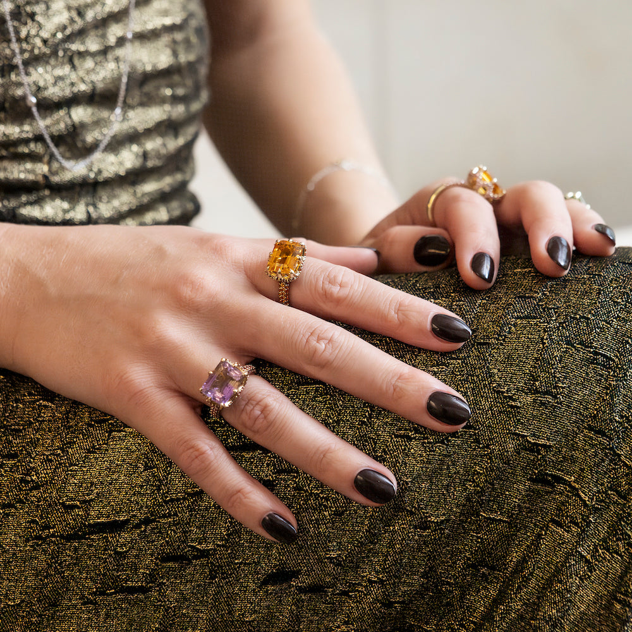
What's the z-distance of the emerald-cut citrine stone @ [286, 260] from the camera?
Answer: 290 mm
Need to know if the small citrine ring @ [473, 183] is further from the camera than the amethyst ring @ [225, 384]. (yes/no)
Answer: yes
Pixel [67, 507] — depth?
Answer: 272 mm
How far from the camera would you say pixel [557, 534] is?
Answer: 255 mm
